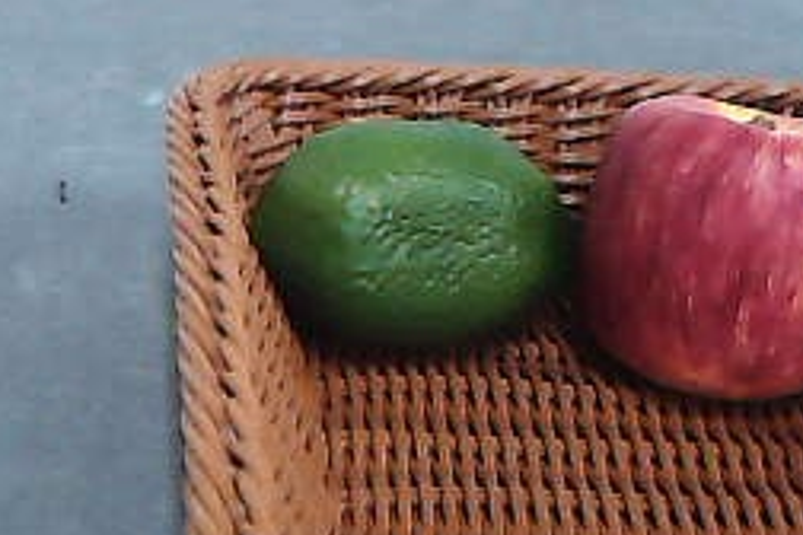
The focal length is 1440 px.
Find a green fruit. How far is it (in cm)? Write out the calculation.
Position in the image: (403, 230)
Opposite edges: (412, 122), (412, 345)
Size in the image = 345 - 122 = 223 px
True size ≈ 5.4 cm
Distance = focal length * true size / size in the image = 1440 * 5.4 / 223 = 34.9 cm
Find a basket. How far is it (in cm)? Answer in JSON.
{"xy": [361, 485], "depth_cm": 32.7}
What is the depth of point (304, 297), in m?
0.350
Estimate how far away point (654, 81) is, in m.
0.403
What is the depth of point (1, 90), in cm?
53.4
